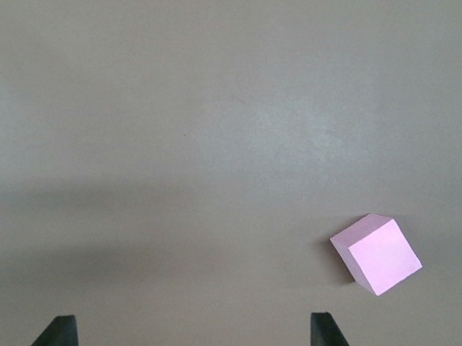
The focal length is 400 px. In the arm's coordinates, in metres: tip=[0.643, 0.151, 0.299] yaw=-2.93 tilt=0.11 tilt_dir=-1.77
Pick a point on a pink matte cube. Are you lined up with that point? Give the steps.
Pink matte cube: at (373, 247)
Going straight down, the gripper lands at: (199, 220)
Offset right in the picture ≈ 0.184 m
Offset up in the picture ≈ -0.025 m
Picture right, in the arm's axes = (cos(yaw), sin(yaw)) = (cos(-2.93), sin(-2.93)) = (-0.978, -0.210)
Picture up, in the arm's axes = (-sin(yaw), cos(yaw)) = (0.210, -0.978)
Move = offset right * picture right + offset up * picture up = 0.184 * (-0.978, -0.210) + (-0.025) * (0.210, -0.978) = (-0.185, -0.014) m
Goal = tip + move = (0.643, 0.151) + (-0.185, -0.014) = (0.458, 0.137) m
Distance to move = sqrt((-0.185)^2 + (-0.014)^2) = 0.186 m
Lined up (within 0.02 m)? 0.186 >= 0.02, so no
